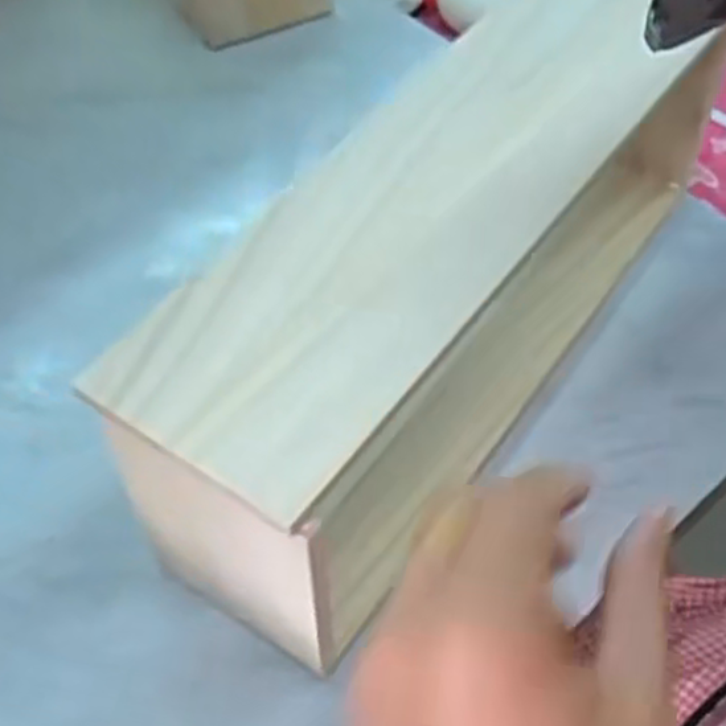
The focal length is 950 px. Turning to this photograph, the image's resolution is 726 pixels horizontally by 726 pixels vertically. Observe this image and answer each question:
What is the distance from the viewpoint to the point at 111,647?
37.7 cm

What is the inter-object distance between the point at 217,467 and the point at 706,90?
0.311m

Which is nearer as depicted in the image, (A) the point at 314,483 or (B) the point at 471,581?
(B) the point at 471,581

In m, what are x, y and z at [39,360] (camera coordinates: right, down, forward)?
(-0.158, -0.001, 0.471)

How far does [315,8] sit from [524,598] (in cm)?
49.6

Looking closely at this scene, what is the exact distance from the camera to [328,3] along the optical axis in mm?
633

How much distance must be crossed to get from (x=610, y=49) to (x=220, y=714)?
0.311 meters

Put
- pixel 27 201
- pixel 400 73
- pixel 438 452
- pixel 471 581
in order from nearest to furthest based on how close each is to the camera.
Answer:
pixel 471 581 → pixel 438 452 → pixel 27 201 → pixel 400 73

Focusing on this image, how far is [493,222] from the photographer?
34.8 centimetres

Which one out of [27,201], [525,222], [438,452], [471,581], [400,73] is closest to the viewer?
[471,581]

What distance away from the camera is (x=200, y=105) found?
0.582m

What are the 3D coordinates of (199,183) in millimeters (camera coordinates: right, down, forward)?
(-92, -101, 546)

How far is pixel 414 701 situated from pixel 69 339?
31.3cm

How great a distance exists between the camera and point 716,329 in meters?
0.472

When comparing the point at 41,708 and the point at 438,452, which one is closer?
the point at 41,708

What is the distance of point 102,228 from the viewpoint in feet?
1.733

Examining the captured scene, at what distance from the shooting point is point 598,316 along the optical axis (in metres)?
0.472

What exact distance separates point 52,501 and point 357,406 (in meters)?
0.183

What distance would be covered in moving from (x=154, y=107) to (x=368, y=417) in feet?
1.156

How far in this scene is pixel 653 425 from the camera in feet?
1.432

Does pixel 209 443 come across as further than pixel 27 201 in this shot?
No

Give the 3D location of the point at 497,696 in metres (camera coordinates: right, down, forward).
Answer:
(0.032, 0.078, 0.218)

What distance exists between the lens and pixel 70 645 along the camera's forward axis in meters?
0.378
